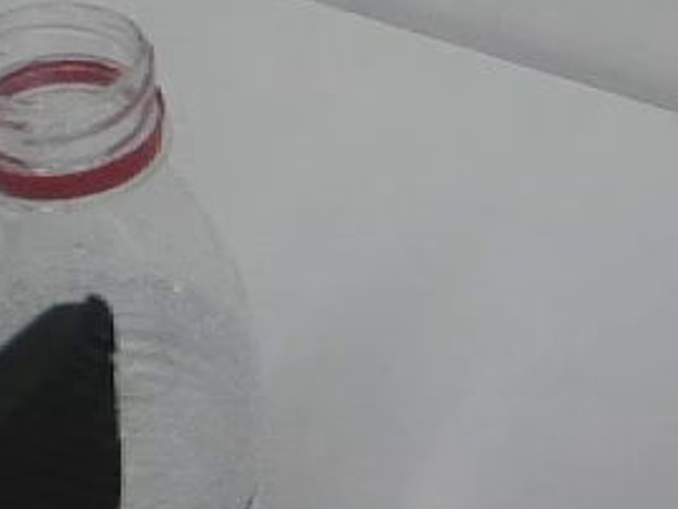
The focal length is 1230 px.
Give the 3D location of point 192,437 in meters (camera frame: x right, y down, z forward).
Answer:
(-0.025, 0.032, 0.228)

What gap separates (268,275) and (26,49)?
10.64 inches

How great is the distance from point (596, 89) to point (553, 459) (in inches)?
8.13

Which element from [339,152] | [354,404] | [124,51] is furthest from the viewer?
[339,152]

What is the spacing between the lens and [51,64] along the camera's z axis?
7.84 inches

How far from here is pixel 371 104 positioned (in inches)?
21.29

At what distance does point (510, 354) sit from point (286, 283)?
0.09m

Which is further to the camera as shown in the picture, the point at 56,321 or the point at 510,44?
the point at 510,44

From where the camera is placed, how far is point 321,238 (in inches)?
18.90

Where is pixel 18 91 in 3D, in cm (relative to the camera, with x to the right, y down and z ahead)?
(-4.9, -2.5, 19.5)

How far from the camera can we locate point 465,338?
0.45 meters

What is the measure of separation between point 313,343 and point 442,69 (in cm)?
17.4

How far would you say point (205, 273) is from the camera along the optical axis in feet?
0.74

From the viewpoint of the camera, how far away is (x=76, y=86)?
0.647ft

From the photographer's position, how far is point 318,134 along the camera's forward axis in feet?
1.72

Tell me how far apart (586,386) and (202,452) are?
22.6 cm

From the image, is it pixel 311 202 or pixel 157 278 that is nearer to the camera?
pixel 157 278

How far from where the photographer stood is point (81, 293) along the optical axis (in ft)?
0.67

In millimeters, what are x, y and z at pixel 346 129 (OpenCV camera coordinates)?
(3, -53, 527)

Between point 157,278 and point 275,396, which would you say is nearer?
point 157,278

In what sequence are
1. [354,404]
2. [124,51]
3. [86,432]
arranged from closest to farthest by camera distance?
[86,432] → [124,51] → [354,404]

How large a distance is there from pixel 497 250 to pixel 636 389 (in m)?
0.08

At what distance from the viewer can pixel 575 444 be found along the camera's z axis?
412mm
